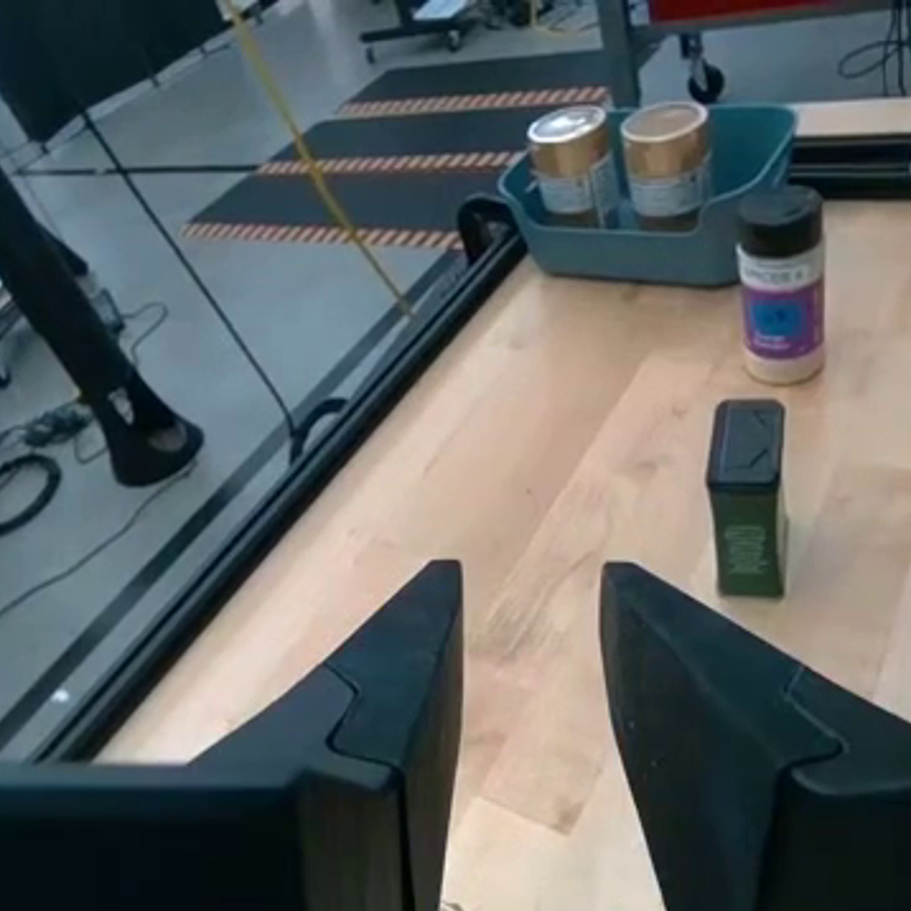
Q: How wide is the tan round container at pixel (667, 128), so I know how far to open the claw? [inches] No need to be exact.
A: 2 inches
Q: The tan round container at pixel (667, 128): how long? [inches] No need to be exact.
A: 3 inches
